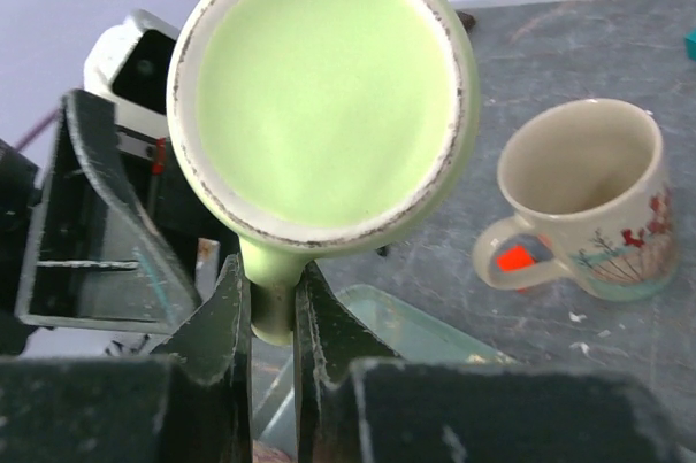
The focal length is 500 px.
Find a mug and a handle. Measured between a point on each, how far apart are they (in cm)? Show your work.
Mug: at (584, 186), depth: about 36.4 cm
Handle: at (548, 271), depth: about 36.7 cm
Offset across the image: about 6.8 cm
Depth offset = 36.7 - 36.4 = 0.3 cm
Straight-line distance = sqrt(offset across the image^2 + depth offset^2) = sqrt(6.8^2 + 0.3^2) = 6.8 cm
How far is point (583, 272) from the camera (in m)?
0.348
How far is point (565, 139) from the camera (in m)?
0.345
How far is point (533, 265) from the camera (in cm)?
36.9
